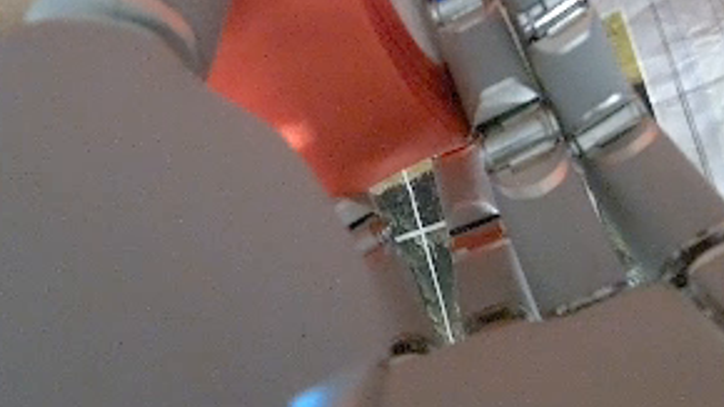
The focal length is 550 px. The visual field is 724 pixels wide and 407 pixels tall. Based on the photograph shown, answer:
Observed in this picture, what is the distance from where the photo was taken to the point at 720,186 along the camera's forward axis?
46.8 cm

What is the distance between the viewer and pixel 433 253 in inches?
24.72

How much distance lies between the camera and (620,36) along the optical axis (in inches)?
19.91

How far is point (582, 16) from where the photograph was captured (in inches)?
4.02

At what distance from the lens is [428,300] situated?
2.080 feet
